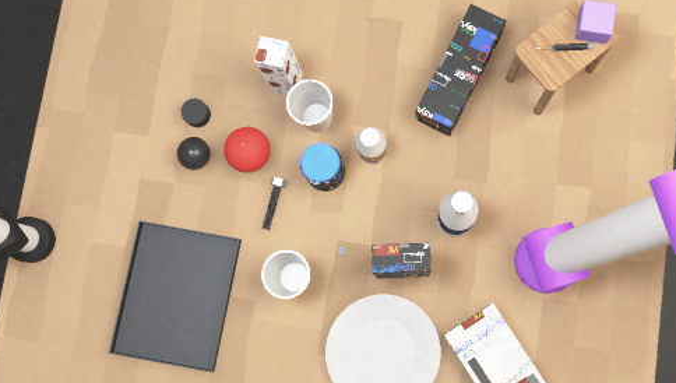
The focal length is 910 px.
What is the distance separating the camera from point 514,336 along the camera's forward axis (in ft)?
4.77

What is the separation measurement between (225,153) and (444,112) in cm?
37.0

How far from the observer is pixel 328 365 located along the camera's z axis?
4.911 ft

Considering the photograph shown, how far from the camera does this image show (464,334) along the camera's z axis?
145.9 centimetres

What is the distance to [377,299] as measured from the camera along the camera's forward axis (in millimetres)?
1507

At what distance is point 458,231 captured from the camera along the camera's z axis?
1425 millimetres

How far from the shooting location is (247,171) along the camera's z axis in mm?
1527

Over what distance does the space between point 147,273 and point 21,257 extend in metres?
0.20

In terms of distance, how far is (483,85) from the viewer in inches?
61.36

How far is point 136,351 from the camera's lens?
154.1 centimetres

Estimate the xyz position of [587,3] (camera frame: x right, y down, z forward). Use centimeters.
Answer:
(37.3, -28.1, 133.0)

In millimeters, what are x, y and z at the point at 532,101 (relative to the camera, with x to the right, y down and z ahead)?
(337, -156, 1548)
